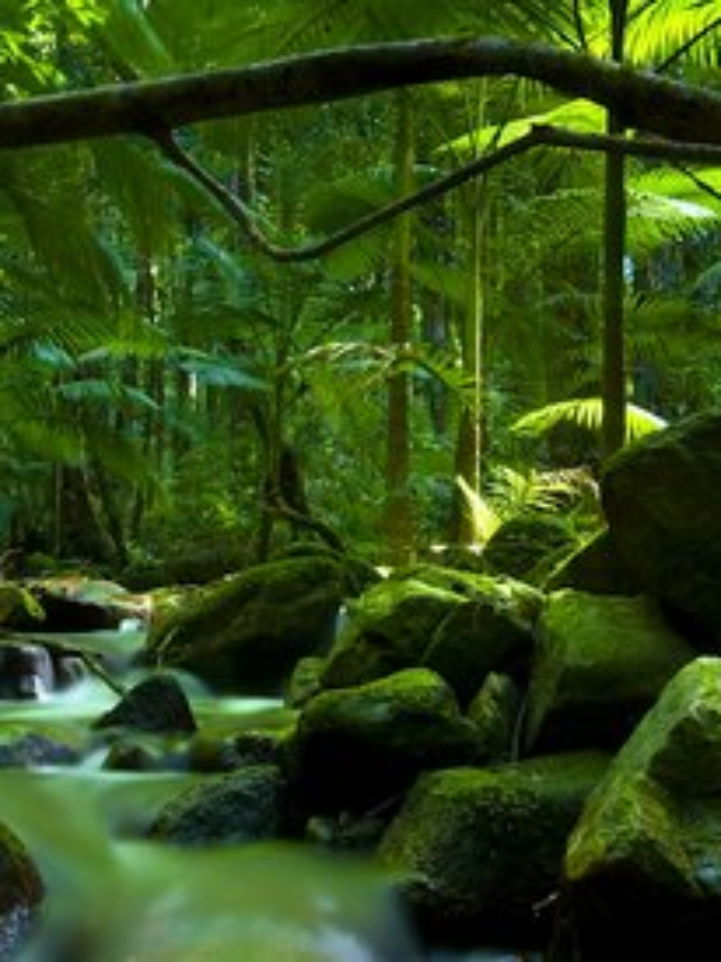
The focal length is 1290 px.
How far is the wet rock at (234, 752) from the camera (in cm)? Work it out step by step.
Edges: (184, 757), (282, 748)
Actual size ~ 39.1 cm
Size in pixels = sqrt((282 - 184)**2 + (757 - 748)**2) = 98 px
Distance from the camera = focal length * actual size / size in pixels = 1290 * 39.1 / 98 = 514.7 cm
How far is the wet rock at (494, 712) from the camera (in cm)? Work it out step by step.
Edges: (499, 673), (487, 761)
Actual size ~ 31.3 cm
Size in pixels = sqrt((499 - 487)**2 + (761 - 673)**2) = 89 px
Distance from the camera = focal length * actual size / size in pixels = 1290 * 31.3 / 89 = 453.7 cm
